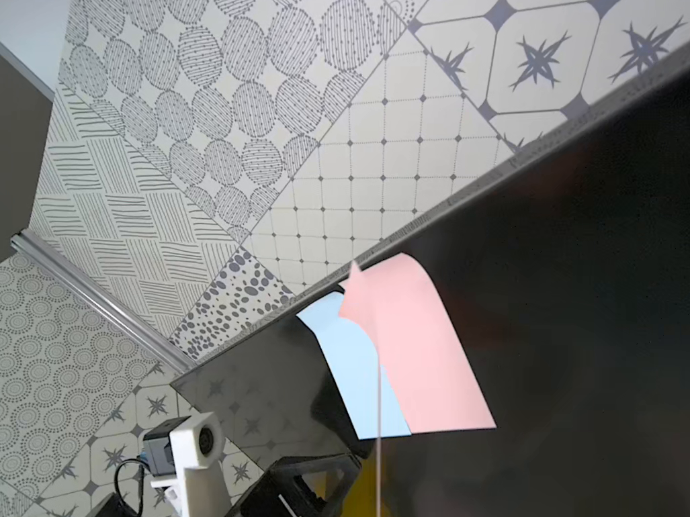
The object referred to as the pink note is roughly 8.8 centimetres long.
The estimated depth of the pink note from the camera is 19.8 centimetres.
